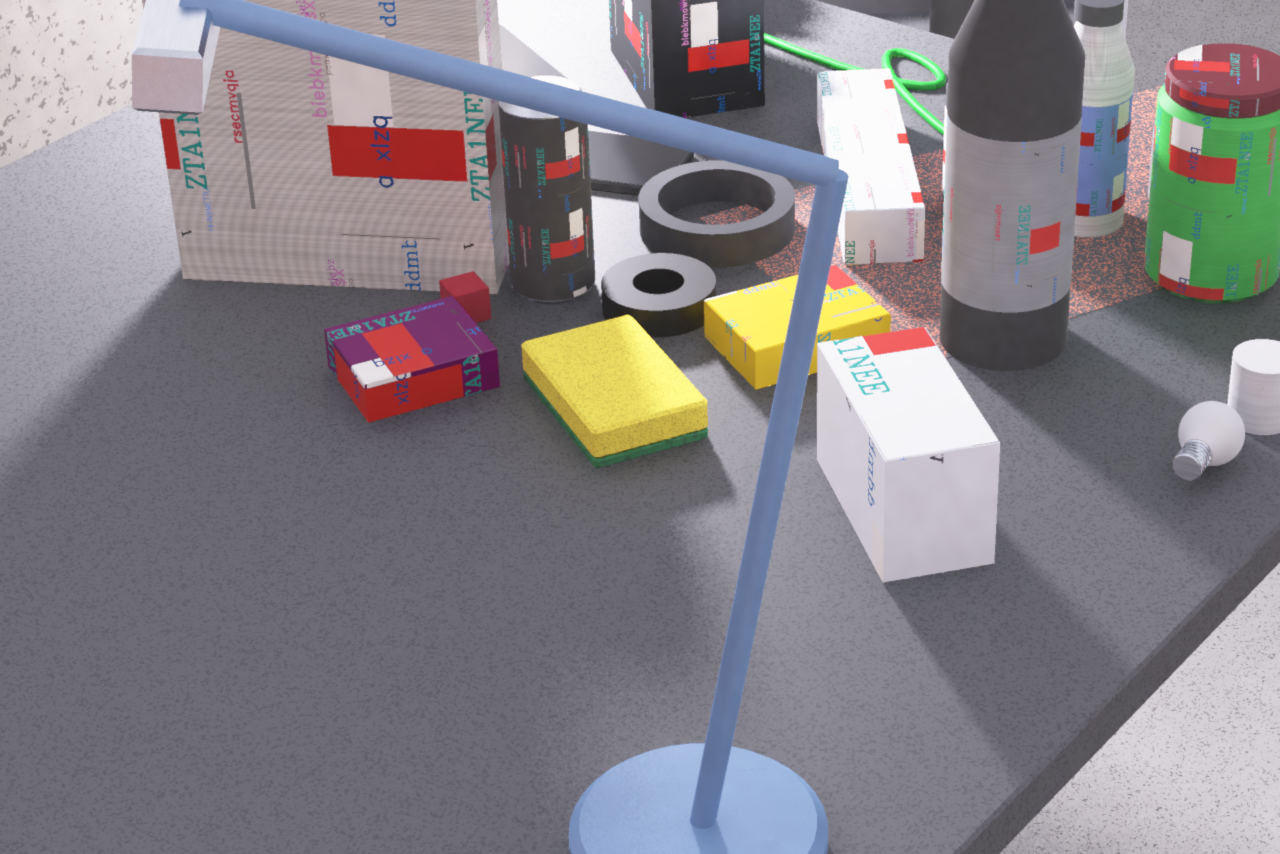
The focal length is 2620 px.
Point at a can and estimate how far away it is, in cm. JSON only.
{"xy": [547, 202], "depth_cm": 158.0}
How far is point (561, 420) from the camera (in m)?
1.50
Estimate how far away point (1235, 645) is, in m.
2.83
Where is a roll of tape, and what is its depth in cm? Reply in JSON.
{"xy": [717, 188], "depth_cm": 172.3}
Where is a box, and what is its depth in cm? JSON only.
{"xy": [412, 358], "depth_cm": 152.2}
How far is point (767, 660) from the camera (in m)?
1.32
